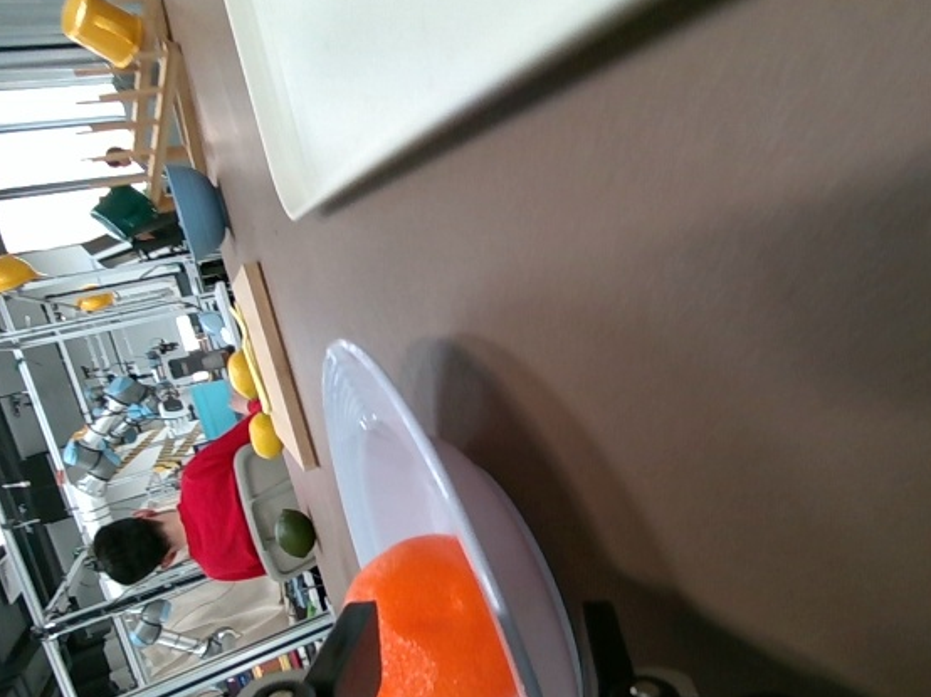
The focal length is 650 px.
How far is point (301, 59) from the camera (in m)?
0.280
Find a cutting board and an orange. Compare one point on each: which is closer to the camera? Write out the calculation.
Cutting board: at (251, 289), depth ≈ 70.0 cm
Orange: at (447, 692), depth ≈ 20.2 cm
Depths: 20.2 < 70.0
Closer to the camera: orange
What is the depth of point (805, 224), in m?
0.088
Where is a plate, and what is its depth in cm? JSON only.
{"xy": [407, 484], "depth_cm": 27.2}
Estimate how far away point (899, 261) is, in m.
0.078
